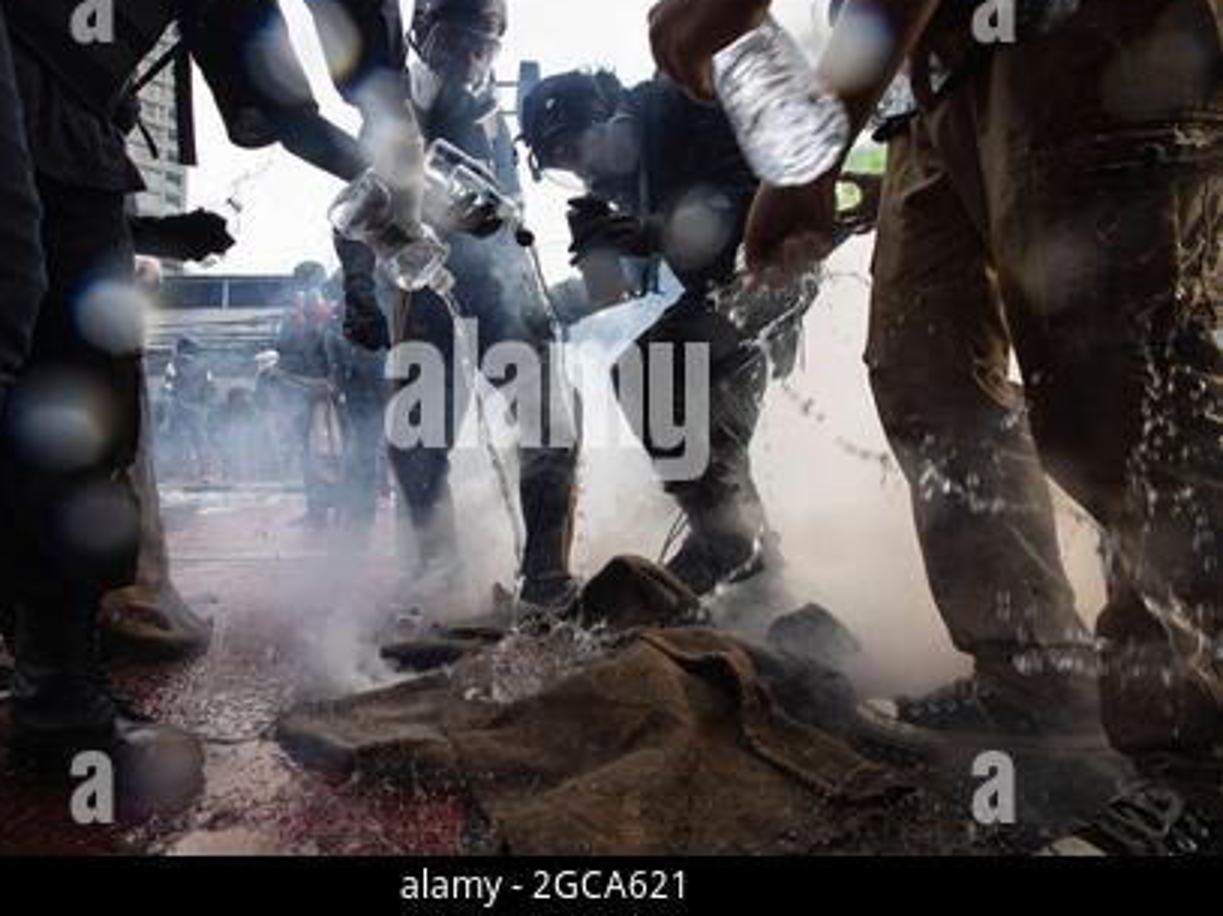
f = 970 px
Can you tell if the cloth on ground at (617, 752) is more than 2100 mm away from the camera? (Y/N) N.
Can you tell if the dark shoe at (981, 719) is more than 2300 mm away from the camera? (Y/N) N.
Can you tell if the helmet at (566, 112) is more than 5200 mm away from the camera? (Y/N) N.
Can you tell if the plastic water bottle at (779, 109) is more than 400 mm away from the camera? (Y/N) Y.
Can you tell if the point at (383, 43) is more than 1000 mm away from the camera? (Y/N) Y.
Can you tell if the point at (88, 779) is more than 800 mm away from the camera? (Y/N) Y.
